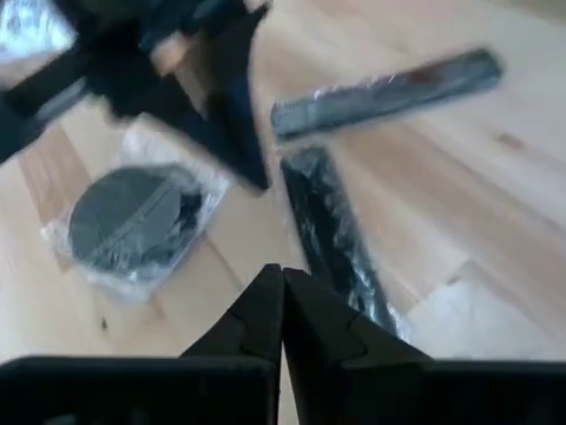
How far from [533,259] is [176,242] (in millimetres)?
175

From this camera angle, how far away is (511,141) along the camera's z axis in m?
0.200

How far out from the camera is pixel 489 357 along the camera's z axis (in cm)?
15.9

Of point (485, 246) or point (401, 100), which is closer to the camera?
point (485, 246)

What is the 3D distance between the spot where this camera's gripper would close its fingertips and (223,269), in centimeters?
10.1

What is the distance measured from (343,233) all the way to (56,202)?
0.205 m

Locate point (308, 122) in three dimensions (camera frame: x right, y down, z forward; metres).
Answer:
(0.015, -0.055, 0.238)

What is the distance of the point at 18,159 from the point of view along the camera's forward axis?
0.298 metres

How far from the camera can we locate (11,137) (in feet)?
0.371

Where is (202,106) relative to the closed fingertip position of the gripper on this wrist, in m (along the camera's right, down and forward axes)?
(-0.032, -0.062, 0.044)

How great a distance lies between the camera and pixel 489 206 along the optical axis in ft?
0.615

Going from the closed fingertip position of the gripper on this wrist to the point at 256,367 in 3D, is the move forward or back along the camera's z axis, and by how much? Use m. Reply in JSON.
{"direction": "back", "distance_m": 0.074}

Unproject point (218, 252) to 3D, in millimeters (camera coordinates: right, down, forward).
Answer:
(-36, 22, 211)

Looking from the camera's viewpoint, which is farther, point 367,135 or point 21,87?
point 367,135

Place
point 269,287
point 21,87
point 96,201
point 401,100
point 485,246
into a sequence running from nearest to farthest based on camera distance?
point 269,287 → point 21,87 → point 485,246 → point 401,100 → point 96,201

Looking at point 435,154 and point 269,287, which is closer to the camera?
point 269,287

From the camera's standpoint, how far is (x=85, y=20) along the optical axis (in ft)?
0.408

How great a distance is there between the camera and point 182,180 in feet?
0.792

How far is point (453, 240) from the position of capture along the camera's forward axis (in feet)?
0.604

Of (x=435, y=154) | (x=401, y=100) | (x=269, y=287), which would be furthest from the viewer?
(x=401, y=100)

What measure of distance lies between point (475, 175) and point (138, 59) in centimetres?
16.2

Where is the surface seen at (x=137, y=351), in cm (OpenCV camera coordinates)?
(-7.7, 7.3, 19.5)

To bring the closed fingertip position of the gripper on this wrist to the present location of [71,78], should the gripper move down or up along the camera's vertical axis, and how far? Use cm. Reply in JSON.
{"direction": "up", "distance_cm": 6.8}

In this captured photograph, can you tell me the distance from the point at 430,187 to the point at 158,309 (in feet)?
0.511

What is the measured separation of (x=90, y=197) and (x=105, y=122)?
0.233ft

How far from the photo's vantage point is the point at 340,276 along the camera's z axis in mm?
188
